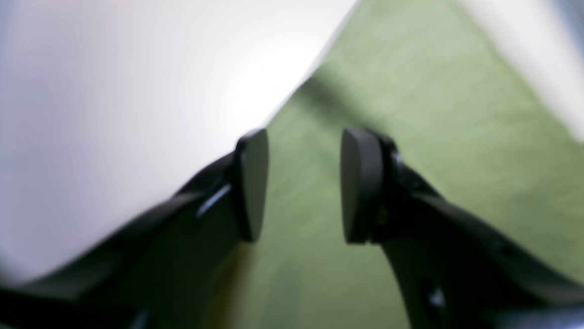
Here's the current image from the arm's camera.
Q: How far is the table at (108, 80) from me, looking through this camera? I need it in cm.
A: 15.0 centimetres
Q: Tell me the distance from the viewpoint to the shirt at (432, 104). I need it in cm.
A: 24.1 centimetres
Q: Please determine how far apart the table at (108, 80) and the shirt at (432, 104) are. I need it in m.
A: 0.245 metres
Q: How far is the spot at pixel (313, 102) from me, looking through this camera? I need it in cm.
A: 19.3 centimetres
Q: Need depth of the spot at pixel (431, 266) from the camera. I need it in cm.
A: 6.8 centimetres
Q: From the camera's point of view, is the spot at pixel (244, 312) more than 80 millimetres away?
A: yes
